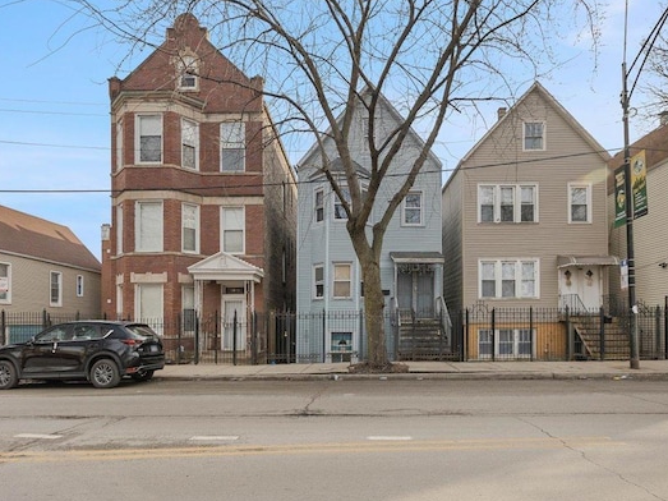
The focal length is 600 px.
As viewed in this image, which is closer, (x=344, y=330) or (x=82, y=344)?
(x=82, y=344)

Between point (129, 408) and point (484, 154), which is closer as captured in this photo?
point (129, 408)

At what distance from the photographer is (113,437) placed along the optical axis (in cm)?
765

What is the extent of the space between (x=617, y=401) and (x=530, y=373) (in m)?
4.61

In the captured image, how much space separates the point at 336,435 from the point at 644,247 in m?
19.5

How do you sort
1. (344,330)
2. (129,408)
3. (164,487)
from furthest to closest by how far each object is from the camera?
(344,330), (129,408), (164,487)

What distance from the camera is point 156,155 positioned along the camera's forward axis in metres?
21.4

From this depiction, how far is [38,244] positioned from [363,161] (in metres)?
18.1

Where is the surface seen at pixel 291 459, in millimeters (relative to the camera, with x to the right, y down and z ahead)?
(-453, 2247, 6380)

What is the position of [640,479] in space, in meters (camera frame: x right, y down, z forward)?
(2.86, 2.14, 5.50)

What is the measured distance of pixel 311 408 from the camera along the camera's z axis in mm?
9941

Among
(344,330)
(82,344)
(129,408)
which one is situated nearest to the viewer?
(129,408)

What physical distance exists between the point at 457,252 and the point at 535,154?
15.9 feet

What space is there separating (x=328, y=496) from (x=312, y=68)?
11.2m

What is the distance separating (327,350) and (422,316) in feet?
12.6

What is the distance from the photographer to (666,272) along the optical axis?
68.9 feet

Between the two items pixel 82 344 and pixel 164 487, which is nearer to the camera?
pixel 164 487

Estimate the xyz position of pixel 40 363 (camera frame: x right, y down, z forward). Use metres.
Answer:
(-6.70, 2.58, 13.60)

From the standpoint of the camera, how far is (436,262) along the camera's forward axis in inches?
861

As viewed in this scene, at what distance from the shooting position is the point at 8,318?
25.6m

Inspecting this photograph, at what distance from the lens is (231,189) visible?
872 inches

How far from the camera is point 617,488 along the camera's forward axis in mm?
5245

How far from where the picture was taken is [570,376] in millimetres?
14701
